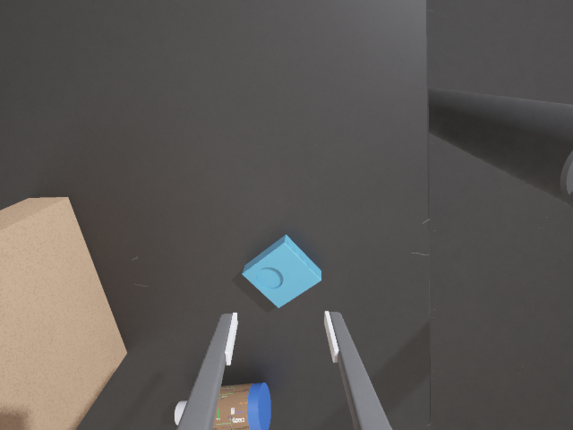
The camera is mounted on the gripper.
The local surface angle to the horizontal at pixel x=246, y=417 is 35°.
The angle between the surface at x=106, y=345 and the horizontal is 90°.
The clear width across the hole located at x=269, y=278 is 3 cm.
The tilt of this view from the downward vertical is 25°.
